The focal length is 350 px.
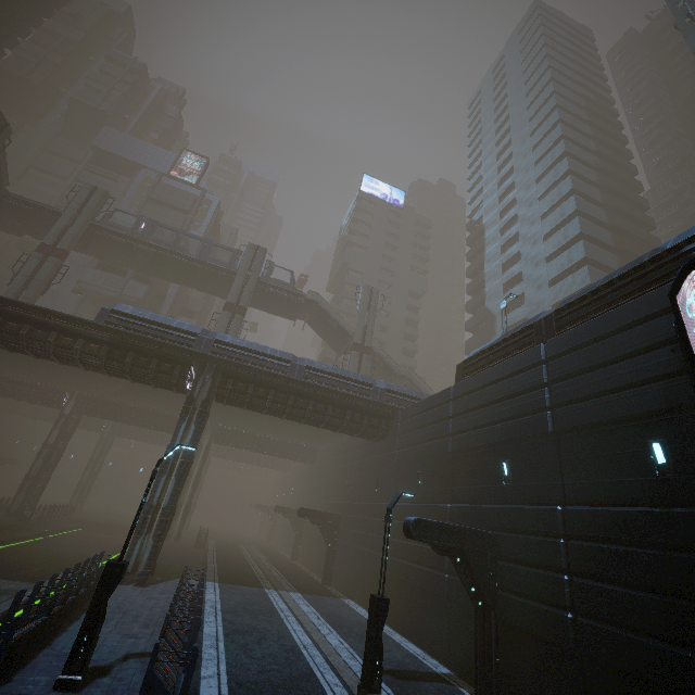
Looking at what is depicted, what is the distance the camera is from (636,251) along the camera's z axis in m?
34.4

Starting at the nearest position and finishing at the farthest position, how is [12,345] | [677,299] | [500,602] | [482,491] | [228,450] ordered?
[677,299], [500,602], [482,491], [12,345], [228,450]

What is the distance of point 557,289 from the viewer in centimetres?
3275

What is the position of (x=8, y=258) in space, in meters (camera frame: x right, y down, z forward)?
(-44.40, -11.58, 45.47)

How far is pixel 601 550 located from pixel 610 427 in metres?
3.44

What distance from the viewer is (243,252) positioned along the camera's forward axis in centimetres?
3828

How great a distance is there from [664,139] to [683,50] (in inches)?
878

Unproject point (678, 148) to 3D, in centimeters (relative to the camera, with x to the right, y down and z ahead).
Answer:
(5724, -3450, 6016)

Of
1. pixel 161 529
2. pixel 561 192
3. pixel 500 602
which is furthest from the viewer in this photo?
pixel 561 192

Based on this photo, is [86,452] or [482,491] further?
[86,452]

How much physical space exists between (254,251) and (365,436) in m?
24.9

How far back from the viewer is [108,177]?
182ft

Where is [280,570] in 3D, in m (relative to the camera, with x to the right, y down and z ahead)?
(-5.63, 18.82, 29.31)

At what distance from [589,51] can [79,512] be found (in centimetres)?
9941

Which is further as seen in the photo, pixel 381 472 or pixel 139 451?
pixel 139 451

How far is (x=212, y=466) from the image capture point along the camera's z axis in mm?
69375

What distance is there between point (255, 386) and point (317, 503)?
19415mm

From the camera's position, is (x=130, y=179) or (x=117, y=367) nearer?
(x=117, y=367)

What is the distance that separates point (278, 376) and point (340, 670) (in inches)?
576

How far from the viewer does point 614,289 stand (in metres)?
12.0

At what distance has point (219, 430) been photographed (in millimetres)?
39156

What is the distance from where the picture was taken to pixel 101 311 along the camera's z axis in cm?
2030

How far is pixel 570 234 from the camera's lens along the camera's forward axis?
109ft
